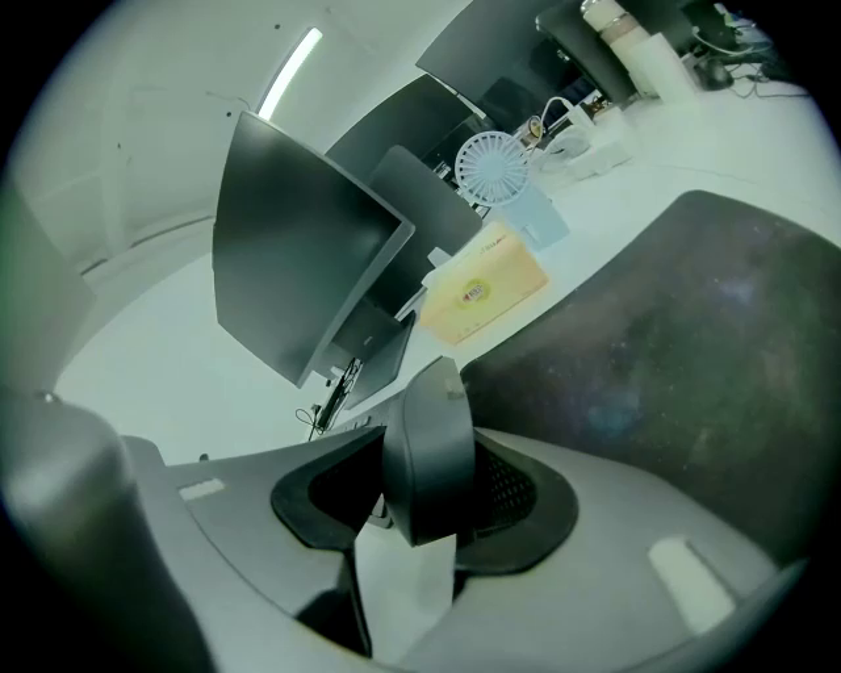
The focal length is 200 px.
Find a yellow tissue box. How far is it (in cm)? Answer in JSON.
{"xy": [494, 272], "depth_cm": 15.7}
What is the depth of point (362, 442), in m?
0.09
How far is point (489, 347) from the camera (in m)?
0.17
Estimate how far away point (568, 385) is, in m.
0.09
